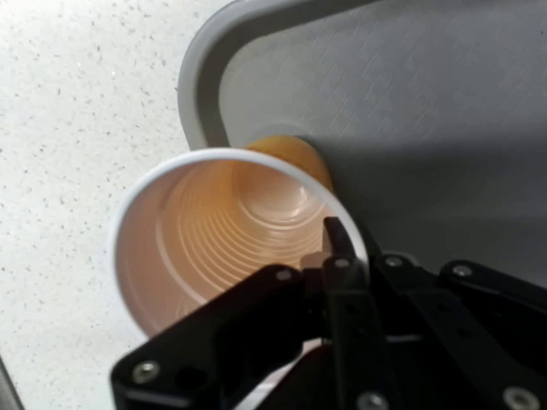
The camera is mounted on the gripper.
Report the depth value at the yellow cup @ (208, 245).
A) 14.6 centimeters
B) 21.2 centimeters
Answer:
B) 21.2 centimeters
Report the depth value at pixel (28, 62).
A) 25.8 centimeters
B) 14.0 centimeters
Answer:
A) 25.8 centimeters
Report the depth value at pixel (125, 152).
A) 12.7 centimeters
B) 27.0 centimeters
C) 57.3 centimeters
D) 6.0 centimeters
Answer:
B) 27.0 centimeters
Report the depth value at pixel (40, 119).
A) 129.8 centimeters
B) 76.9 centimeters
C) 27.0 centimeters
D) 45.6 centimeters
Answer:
C) 27.0 centimeters
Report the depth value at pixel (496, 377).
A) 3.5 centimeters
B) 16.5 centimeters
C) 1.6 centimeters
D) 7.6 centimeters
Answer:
D) 7.6 centimeters
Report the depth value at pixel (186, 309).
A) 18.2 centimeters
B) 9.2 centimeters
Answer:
A) 18.2 centimeters
